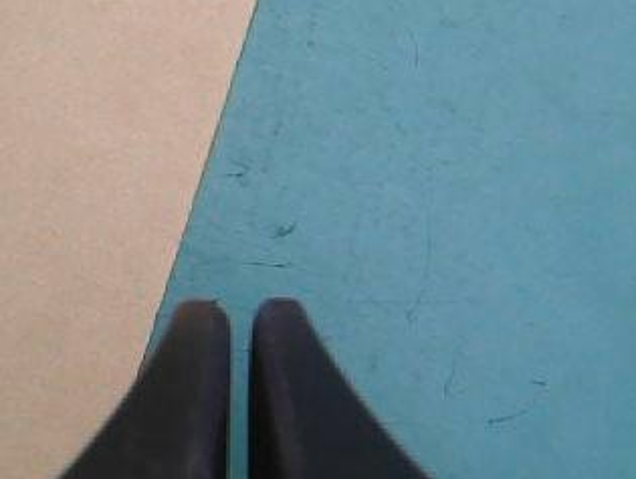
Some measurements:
Prompt: How far off is the point at [273, 180] from whoever took this picture?
Response: Approx. 31.4 cm.

Prompt: Depth estimate for the point at [303, 1], please.
Response: Approx. 32.4 cm.

Prompt: The point at [136, 277] is how far from the camera?
Response: Approx. 30.3 cm.

